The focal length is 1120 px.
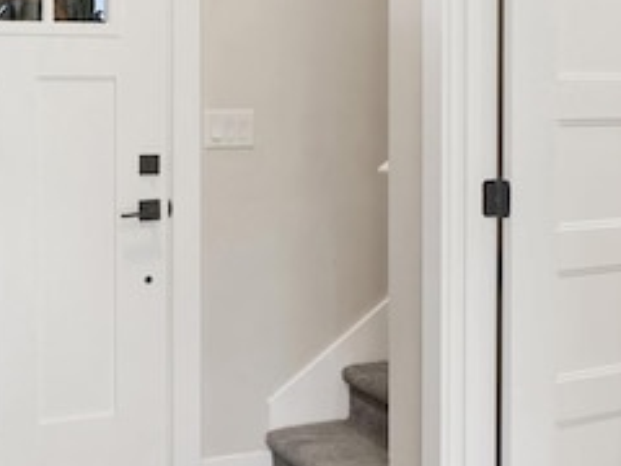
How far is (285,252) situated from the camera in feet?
11.9

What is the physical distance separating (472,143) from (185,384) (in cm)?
145

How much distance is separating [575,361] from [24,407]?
5.39ft

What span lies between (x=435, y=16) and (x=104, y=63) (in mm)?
1239

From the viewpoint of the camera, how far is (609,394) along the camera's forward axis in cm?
263

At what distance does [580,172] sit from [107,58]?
4.93ft

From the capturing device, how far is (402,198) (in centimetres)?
271

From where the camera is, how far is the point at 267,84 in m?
3.52

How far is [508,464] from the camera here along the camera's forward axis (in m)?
2.55

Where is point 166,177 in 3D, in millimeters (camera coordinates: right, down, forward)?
(-430, -172, 3433)

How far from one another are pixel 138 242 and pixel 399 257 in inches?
39.8

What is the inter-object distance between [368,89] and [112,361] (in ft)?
3.81

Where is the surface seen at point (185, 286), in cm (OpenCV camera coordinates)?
(-38, 16, 349)

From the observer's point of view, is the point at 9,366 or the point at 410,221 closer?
the point at 410,221

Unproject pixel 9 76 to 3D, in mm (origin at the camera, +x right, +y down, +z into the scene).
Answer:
(-853, -448, 3234)

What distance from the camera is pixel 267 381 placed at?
3657 mm

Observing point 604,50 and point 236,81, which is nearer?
point 604,50

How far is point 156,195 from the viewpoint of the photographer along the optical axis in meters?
3.44

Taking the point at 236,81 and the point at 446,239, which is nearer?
the point at 446,239

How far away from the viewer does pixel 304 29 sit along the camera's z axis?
3.54 metres

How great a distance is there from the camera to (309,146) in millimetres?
3600
